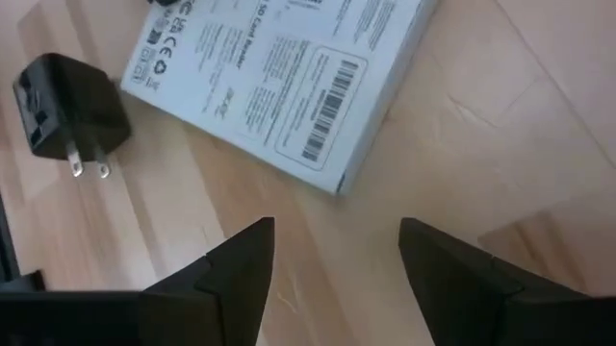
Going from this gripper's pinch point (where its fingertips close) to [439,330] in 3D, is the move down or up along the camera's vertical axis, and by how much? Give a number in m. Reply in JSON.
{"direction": "down", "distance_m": 0.022}

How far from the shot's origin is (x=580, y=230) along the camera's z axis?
94mm

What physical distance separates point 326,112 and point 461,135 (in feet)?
0.16

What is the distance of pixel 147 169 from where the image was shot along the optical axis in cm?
15.6

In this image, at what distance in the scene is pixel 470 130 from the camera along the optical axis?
106 millimetres

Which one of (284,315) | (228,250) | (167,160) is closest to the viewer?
(228,250)

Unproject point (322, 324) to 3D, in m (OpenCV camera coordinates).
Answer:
(0.005, 0.058, 0.120)

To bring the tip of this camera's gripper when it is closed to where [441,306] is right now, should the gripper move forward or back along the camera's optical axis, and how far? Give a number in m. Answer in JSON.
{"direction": "back", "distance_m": 0.029}

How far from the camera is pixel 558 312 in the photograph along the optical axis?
47 millimetres

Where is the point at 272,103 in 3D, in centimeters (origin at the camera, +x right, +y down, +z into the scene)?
(-1.4, -2.8, 12.0)

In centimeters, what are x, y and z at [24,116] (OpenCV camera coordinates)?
(-12.9, -2.7, 14.0)

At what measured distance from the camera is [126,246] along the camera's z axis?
0.16m

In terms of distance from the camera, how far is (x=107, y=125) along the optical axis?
14.8 cm

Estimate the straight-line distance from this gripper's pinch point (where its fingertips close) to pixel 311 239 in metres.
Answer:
0.02

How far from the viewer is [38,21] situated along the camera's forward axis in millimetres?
193

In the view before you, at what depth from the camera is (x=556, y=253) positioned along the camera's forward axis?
3.78 inches

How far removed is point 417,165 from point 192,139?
0.331ft

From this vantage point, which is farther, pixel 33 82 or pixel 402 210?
pixel 33 82

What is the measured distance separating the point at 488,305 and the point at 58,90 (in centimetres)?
17.6

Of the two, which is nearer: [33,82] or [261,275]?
[261,275]

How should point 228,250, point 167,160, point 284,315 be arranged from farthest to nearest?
1. point 167,160
2. point 284,315
3. point 228,250

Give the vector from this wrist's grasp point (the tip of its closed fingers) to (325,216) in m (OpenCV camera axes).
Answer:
(-0.004, -0.003, 0.013)

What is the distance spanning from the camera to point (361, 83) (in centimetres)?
10.9

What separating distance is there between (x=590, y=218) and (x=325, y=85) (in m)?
0.09

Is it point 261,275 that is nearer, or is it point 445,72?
point 261,275

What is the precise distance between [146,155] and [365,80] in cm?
11.4

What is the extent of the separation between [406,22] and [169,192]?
0.410ft
